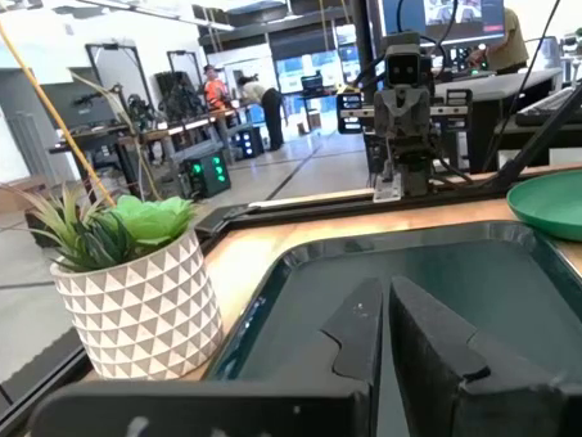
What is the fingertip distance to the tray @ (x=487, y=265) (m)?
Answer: It measures 0.431 m.
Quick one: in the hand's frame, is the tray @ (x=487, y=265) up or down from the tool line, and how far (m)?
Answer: Move the gripper 0.158 m down.
